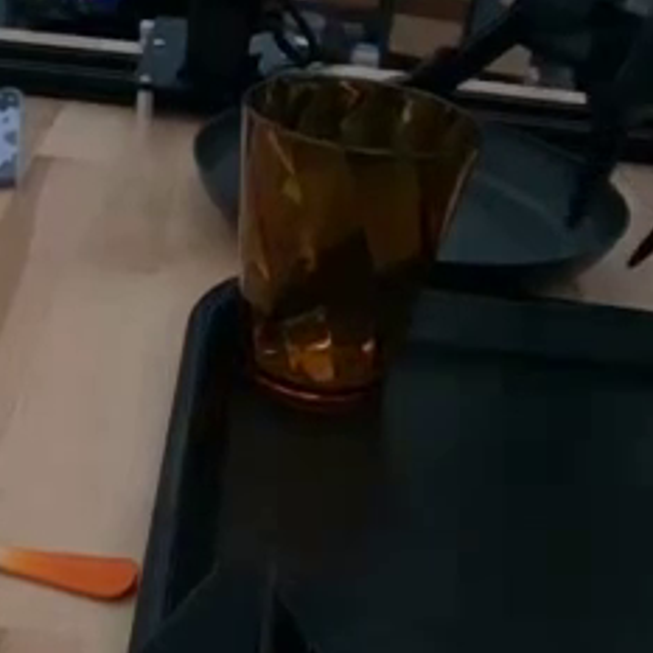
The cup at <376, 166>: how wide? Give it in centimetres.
7.5 cm

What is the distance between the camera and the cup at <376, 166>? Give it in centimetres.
31.7 cm

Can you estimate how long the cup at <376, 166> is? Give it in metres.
0.128 m

